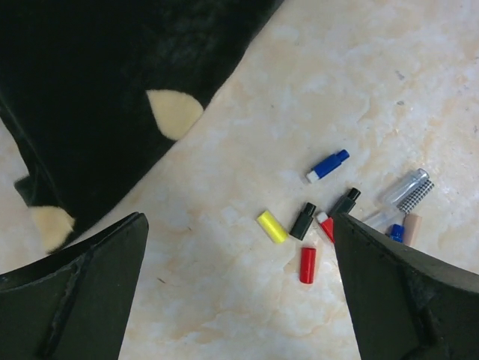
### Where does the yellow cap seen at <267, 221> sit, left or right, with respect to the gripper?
Right.

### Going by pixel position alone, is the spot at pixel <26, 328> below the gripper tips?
Yes.

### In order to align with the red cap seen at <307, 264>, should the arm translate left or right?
Right.

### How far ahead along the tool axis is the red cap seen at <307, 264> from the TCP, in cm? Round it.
About 5 centimeters.

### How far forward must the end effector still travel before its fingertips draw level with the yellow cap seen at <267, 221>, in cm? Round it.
About 8 centimeters.

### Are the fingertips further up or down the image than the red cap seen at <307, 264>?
Up.

